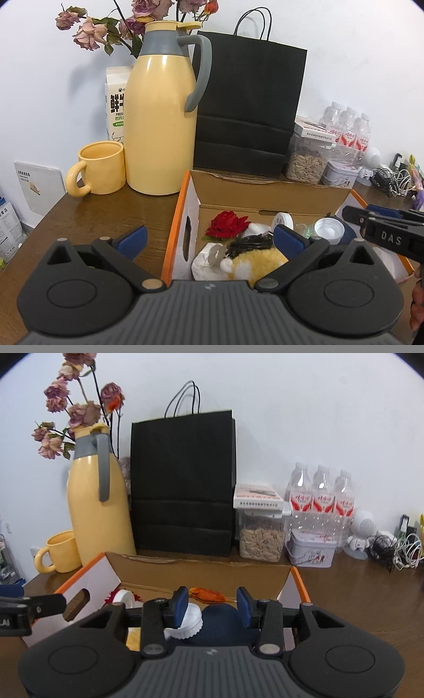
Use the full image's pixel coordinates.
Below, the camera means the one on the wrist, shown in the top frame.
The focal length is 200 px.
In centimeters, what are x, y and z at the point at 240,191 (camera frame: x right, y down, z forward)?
(5.0, 2.4, 32.8)

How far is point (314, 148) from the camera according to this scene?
0.43 m

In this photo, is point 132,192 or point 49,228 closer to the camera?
point 49,228

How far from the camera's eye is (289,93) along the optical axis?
1.268 feet

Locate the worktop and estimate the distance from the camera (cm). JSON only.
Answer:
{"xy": [93, 220], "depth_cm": 27.6}

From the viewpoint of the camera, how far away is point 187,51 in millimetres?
284

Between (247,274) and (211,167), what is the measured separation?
1.119 feet

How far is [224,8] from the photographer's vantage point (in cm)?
38.6

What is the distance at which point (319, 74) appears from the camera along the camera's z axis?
45.2 cm

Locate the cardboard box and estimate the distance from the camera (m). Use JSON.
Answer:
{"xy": [265, 191], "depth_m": 0.326}

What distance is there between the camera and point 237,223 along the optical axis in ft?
0.85

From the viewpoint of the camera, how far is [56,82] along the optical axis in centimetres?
48.6

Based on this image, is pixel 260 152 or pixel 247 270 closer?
pixel 247 270

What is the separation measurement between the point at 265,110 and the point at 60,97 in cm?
68.5

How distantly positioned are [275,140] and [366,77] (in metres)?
0.42

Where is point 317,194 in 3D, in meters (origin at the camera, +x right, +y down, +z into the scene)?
(0.195, 0.032, 0.328)

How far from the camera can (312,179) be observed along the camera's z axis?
467 mm

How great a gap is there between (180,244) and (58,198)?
853mm

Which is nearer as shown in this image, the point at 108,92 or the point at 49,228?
the point at 49,228
